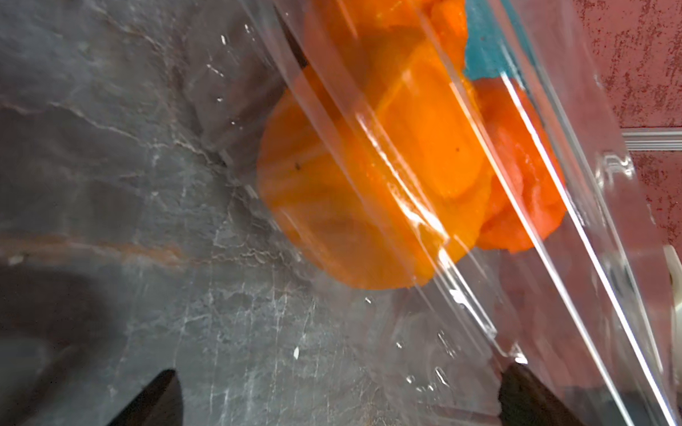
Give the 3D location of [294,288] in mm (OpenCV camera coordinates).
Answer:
(-21, 31, 181)

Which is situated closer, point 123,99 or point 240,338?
point 123,99

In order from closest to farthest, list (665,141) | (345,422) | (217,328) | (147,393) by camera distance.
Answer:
1. (147,393)
2. (217,328)
3. (345,422)
4. (665,141)

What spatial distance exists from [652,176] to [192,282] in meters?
0.93

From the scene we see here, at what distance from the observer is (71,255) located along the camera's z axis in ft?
0.32

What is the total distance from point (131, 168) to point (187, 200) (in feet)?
0.07

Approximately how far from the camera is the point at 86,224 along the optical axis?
0.325 feet

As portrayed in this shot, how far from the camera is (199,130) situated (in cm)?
12.6

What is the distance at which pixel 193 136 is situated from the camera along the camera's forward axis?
0.12m

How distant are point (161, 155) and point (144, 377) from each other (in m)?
0.06

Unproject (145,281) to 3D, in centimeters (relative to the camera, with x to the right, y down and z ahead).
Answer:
(-5.7, 1.8, 11.6)

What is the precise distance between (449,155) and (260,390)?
12.1 centimetres

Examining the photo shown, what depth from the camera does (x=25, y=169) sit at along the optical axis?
86 millimetres

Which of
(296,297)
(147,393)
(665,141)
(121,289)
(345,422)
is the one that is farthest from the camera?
(665,141)

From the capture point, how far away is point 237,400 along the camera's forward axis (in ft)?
0.51

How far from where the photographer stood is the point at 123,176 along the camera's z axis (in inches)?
4.17

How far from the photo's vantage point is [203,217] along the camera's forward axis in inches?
5.17

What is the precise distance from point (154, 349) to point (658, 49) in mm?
804

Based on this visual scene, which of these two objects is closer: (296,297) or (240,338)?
(240,338)

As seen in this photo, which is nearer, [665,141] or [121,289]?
[121,289]

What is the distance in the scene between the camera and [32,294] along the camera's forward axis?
0.09 metres

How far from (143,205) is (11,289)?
0.03 meters

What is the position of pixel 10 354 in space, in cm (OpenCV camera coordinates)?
(-7.3, 2.9, 8.9)
